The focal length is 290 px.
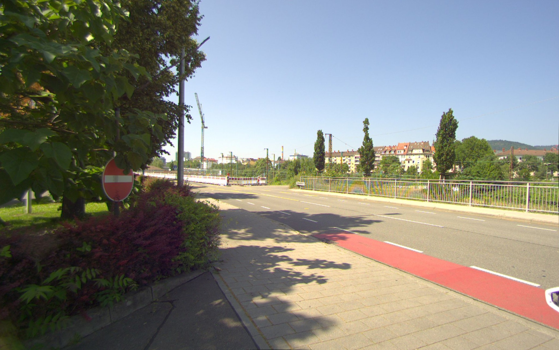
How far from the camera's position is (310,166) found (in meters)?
44.4

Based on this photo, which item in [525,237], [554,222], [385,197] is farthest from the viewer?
[385,197]

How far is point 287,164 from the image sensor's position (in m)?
52.2

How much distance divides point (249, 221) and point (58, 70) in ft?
20.2

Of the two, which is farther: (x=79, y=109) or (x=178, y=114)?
(x=178, y=114)

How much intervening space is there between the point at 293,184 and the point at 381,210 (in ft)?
63.7

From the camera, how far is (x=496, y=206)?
13.8 metres

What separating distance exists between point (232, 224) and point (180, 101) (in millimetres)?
3604

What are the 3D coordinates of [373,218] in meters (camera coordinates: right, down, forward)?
(3.19, 1.38, 10.01)

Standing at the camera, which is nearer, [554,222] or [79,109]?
[79,109]

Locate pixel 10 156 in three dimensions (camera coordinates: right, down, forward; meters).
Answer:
(-2.25, -0.17, 2.38)

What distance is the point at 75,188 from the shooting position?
407 centimetres

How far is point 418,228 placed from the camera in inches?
328

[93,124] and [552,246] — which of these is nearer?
[93,124]

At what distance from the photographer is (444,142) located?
18.0 m

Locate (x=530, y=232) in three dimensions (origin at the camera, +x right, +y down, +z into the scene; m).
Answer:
(6.82, 1.47, 7.88)

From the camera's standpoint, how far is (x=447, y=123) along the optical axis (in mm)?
17914

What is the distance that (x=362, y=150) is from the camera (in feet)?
80.1

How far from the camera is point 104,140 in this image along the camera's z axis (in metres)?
5.26

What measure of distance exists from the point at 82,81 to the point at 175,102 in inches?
179

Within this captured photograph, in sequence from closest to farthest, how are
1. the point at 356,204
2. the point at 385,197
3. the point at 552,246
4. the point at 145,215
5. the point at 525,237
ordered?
1. the point at 145,215
2. the point at 552,246
3. the point at 525,237
4. the point at 356,204
5. the point at 385,197

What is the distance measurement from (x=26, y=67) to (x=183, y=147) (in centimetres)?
588

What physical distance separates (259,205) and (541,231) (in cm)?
989
